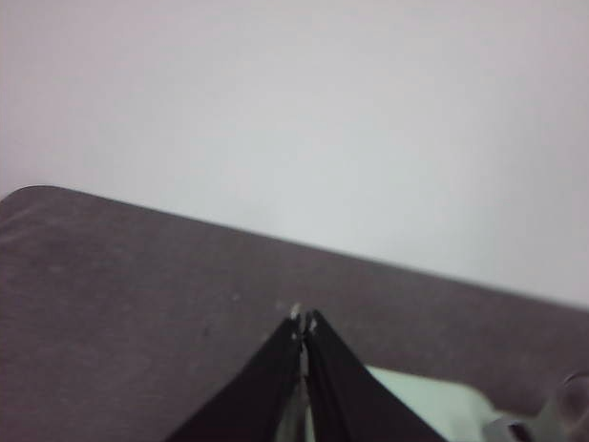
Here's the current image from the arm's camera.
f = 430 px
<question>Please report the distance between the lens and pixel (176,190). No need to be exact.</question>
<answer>75 cm.</answer>
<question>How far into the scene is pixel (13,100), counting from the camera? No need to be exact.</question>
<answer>68 cm.</answer>
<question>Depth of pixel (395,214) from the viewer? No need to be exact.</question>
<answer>77 cm.</answer>
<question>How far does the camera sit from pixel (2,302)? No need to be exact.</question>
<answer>51 cm.</answer>
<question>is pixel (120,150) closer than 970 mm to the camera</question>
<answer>Yes.</answer>
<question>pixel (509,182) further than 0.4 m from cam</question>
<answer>Yes.</answer>
